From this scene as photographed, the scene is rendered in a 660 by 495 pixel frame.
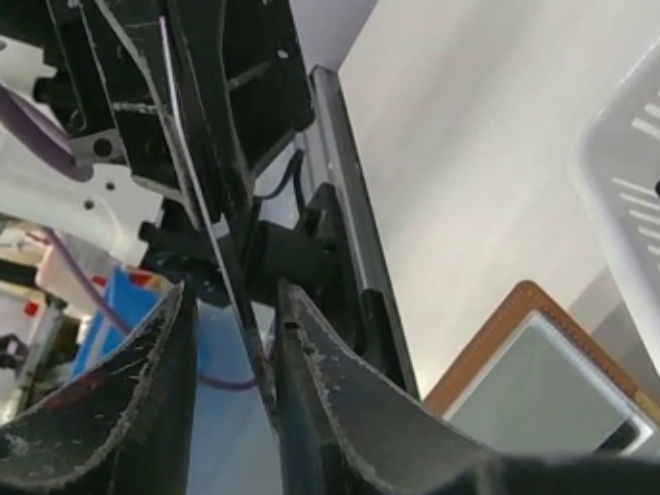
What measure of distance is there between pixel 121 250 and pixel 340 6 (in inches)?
15.94

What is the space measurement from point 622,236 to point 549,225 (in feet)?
0.331

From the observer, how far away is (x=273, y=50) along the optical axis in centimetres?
22.7

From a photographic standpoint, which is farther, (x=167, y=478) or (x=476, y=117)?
(x=476, y=117)

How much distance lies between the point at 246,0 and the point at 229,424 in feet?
1.755

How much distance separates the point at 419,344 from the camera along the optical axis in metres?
0.451

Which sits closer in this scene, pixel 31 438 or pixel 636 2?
pixel 31 438

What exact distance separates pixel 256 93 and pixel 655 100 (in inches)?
6.46

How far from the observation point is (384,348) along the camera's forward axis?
48.1 cm

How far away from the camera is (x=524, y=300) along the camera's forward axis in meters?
0.309

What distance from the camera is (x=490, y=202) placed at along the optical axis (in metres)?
0.428

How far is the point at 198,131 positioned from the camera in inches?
6.65

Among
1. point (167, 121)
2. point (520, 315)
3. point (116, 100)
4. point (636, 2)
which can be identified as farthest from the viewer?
point (636, 2)

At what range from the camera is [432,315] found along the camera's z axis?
44.7 cm

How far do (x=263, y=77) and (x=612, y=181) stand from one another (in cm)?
15.4

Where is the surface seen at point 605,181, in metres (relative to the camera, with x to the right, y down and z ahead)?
(0.106, -0.026, 0.300)

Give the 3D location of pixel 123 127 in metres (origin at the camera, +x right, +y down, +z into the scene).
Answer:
(-0.063, -0.036, 0.223)

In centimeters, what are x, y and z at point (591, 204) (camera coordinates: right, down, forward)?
(9.7, -1.7, 29.0)

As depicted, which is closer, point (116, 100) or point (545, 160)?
point (116, 100)

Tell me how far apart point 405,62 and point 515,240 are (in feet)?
0.818

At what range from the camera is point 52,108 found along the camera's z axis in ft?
1.109

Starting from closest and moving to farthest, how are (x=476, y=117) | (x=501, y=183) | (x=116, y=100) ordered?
(x=116, y=100) < (x=501, y=183) < (x=476, y=117)

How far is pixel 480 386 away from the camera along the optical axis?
1.054 feet
